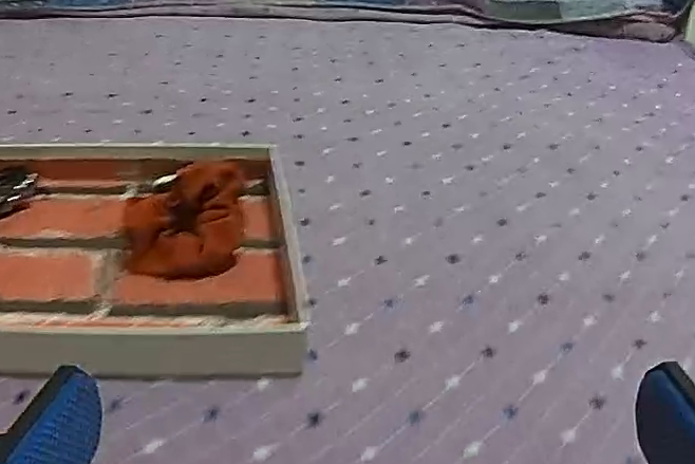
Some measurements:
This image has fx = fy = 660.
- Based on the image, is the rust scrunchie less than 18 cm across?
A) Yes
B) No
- A
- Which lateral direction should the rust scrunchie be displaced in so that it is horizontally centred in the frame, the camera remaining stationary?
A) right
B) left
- A
